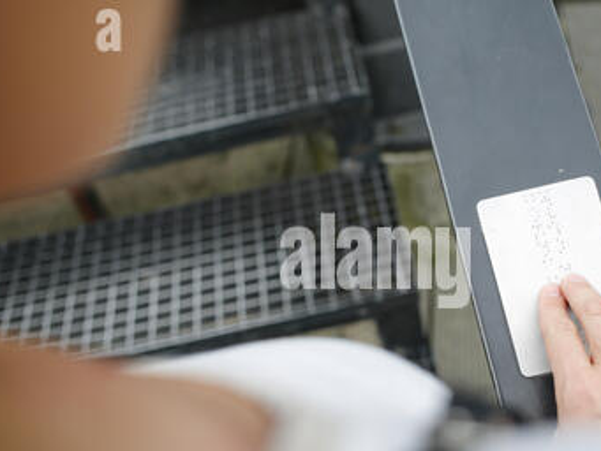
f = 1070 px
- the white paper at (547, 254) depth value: 31 inches
